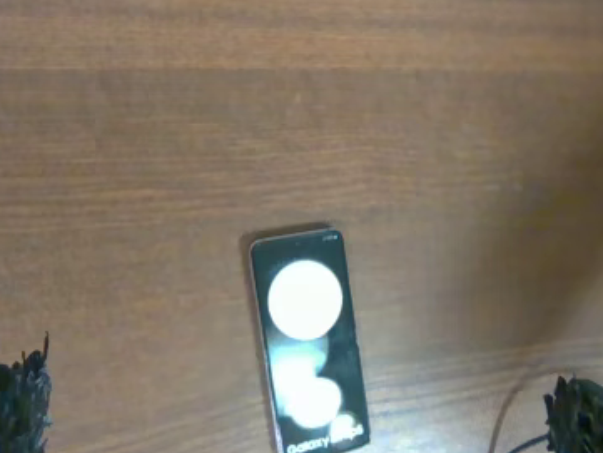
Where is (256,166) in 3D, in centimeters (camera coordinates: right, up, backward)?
(-3.2, 4.4, -39.1)

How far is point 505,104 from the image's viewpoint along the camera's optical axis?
46.4 centimetres

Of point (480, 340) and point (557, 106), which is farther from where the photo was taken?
point (557, 106)

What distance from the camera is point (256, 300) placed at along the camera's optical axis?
38.8cm

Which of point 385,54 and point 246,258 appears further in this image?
point 385,54

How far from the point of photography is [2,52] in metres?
0.34

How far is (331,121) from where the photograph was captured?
1.349 feet

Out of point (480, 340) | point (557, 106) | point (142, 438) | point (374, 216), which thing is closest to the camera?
point (142, 438)

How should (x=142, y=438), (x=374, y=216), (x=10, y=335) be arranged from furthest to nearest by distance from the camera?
1. (x=374, y=216)
2. (x=142, y=438)
3. (x=10, y=335)

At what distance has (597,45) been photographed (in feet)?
1.64

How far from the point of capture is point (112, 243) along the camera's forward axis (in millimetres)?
359

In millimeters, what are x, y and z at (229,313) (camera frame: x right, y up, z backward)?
(-50, -60, -382)

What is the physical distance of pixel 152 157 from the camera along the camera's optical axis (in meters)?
0.37

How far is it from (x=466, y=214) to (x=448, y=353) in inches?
4.49

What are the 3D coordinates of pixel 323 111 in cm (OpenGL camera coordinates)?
(1.7, 8.7, -40.9)

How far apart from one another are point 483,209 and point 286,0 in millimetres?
232

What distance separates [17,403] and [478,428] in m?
0.43

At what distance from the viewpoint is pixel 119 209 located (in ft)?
1.18

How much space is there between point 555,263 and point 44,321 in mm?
410

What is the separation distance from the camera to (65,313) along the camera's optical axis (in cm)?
34.8

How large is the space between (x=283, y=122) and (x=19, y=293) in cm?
20.9

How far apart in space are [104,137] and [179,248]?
3.47 inches

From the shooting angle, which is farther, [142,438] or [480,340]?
[480,340]
